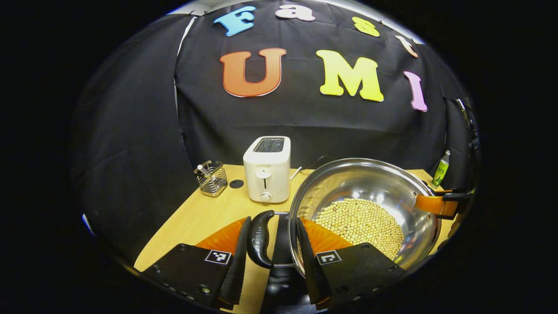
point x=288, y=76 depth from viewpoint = 559mm
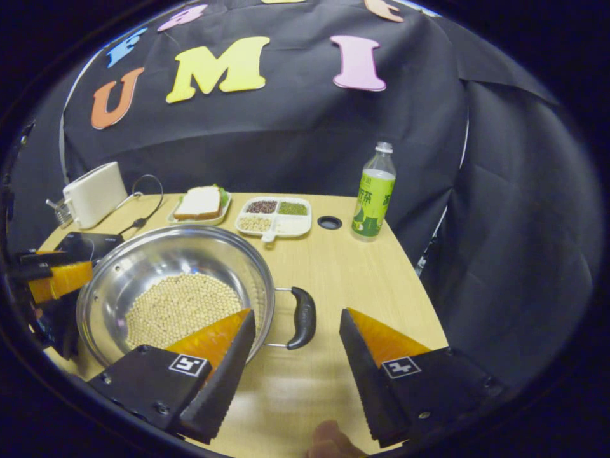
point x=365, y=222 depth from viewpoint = 384mm
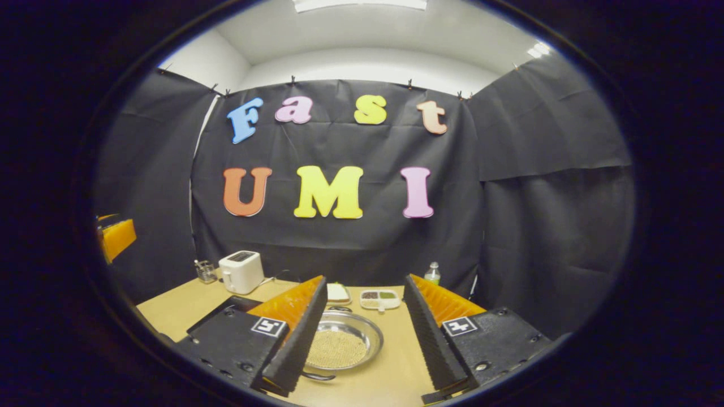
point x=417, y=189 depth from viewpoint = 963mm
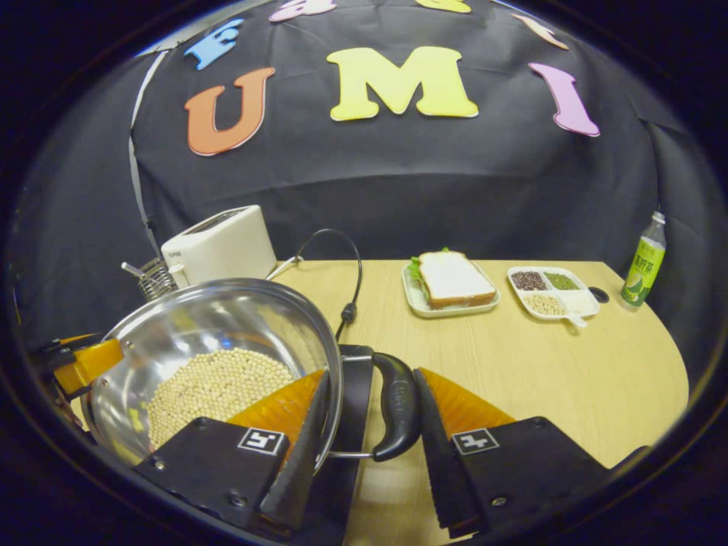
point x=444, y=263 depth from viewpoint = 405mm
